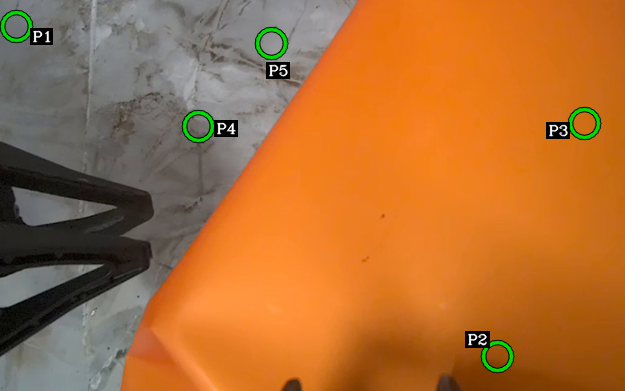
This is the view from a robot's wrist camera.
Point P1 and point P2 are 18.0 inches apart.
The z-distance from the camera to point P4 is 10.3 inches.
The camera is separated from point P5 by 9.7 inches.
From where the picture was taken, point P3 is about 3.4 inches away.
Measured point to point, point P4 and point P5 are 2.6 inches apart.
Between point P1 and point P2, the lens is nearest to point P2.
